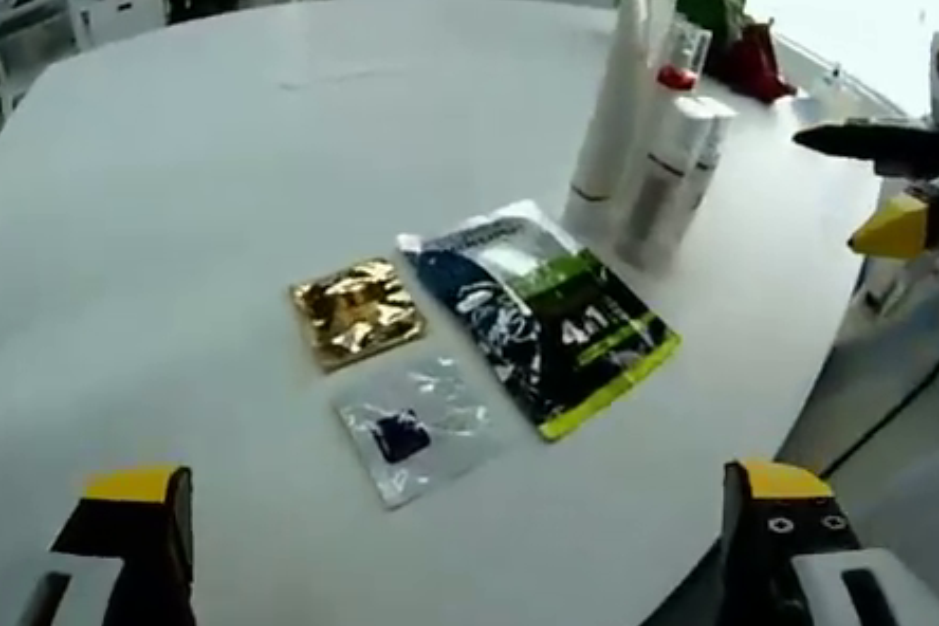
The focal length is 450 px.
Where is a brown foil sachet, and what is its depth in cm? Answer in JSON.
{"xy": [360, 314], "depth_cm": 24.9}
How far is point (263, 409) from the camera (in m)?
0.20
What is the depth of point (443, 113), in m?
0.46
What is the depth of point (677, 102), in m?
0.24
